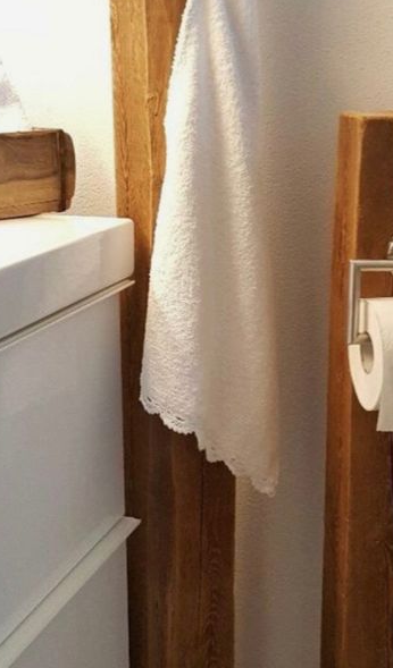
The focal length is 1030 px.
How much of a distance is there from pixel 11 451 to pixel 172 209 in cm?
31

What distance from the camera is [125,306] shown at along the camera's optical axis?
48.9 inches

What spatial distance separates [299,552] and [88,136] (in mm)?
634

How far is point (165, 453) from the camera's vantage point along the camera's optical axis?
1.24 meters

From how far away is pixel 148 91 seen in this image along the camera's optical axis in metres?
1.16

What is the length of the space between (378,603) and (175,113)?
24.4 inches

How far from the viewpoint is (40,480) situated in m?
1.05

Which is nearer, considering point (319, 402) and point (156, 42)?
point (156, 42)

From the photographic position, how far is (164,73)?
1153 millimetres

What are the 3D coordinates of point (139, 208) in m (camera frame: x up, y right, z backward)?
(0.15, -0.07, -1.21)

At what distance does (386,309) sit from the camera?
41.5 inches

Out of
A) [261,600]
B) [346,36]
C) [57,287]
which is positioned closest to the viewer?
[57,287]

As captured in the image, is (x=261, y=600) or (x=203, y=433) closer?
(x=203, y=433)

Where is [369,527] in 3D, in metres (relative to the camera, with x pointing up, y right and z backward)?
(-0.22, 0.20, -1.21)

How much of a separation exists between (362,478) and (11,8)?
0.77 meters

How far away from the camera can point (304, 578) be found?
1.43 metres

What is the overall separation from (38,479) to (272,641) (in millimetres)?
579

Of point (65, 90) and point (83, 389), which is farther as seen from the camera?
point (65, 90)

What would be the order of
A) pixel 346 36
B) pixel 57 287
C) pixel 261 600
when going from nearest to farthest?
pixel 57 287
pixel 346 36
pixel 261 600

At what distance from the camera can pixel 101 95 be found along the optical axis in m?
1.35

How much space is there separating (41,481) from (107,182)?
1.63ft

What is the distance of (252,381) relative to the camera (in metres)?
1.19

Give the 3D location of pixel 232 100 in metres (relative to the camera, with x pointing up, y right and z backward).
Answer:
(0.25, 0.04, -1.11)
